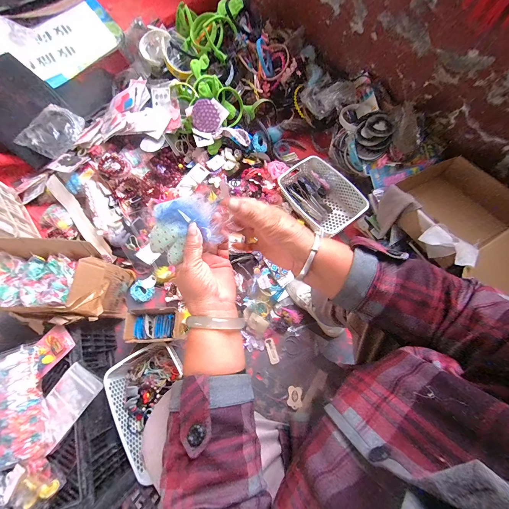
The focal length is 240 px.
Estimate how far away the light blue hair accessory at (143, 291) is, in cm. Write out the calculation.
Endpoints: (129, 291), (155, 291)
Actual size ≈ 8.9 cm
Size in the image = 155 - 129 = 26 px
Depth = focal length * actual size / size in the image = 240 * 8.9 / 26 = 82.2 cm
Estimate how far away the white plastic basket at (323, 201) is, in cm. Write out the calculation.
Endpoints: (294, 164), (350, 224)
Actual size ≈ 30.4 cm
Size in the image = sqrt((350 - 294)^2 + (224 - 164)^2) = 82 px
Depth = focal length * actual size / size in the image = 240 * 30.4 / 82 = 89.0 cm
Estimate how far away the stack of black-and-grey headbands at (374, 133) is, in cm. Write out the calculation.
Endpoints: (374, 111), (374, 161)
Actual size ≈ 16.3 cm
Size in the image = 161 - 111 = 50 px
Depth = focal length * actual size / size in the image = 240 * 16.3 / 50 = 78.2 cm
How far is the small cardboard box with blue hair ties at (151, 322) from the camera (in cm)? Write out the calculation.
Endpoints: (123, 328), (186, 325)
Actual size ≈ 18.4 cm
Size in the image = sqrt((186 - 123)^2 + (328 - 325)^2) = 63 px
Depth = focal length * actual size / size in the image = 240 * 18.4 / 63 = 70.1 cm
